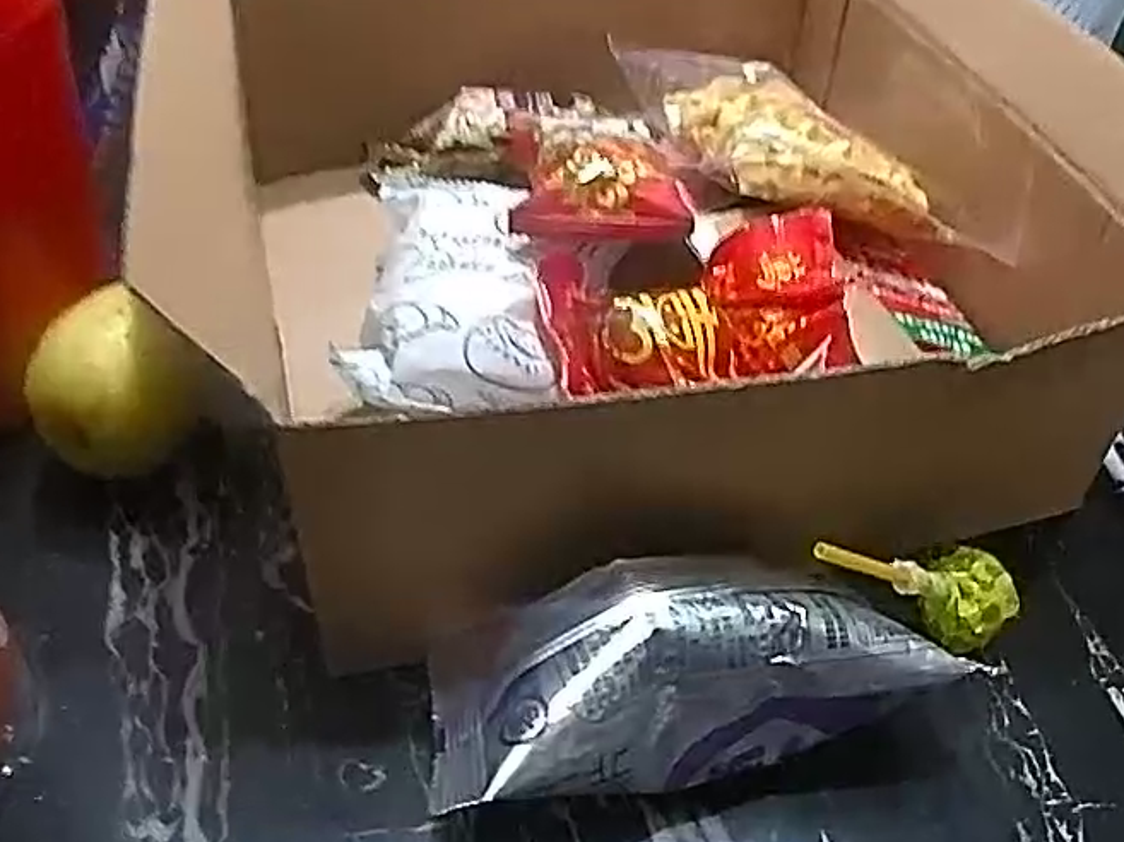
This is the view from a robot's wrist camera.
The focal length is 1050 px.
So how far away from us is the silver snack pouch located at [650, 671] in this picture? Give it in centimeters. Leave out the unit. 21.1
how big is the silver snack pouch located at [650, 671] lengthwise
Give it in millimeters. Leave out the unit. 113
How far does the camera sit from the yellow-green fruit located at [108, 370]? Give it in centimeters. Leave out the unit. 25.6
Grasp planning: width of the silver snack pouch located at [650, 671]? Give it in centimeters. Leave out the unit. 5.0
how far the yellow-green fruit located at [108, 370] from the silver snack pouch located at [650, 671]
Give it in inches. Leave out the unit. 6.4
